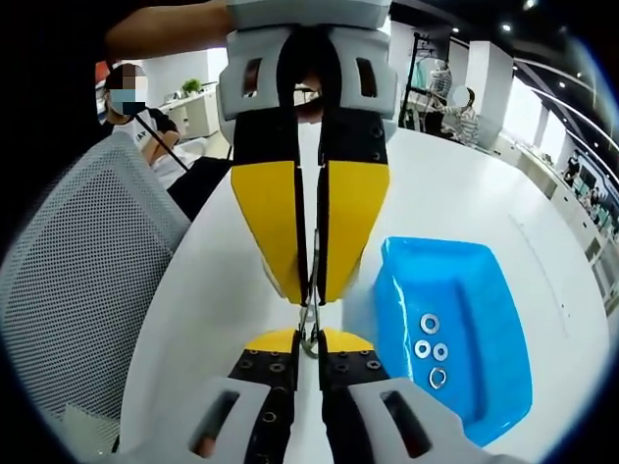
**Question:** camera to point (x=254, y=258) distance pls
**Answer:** Estimated at 7.9in.

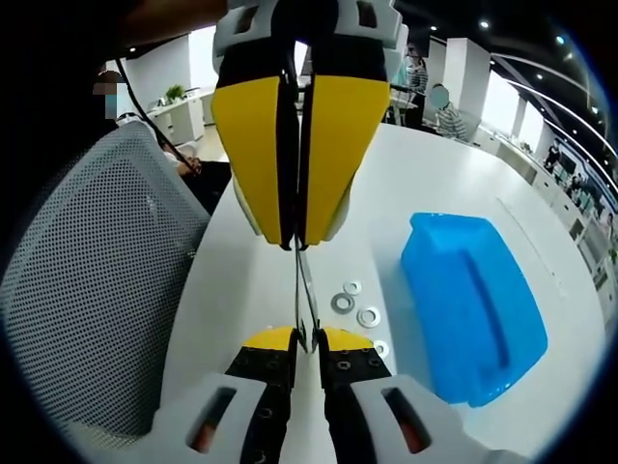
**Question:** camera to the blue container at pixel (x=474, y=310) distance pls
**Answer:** Estimated at 5.8in.

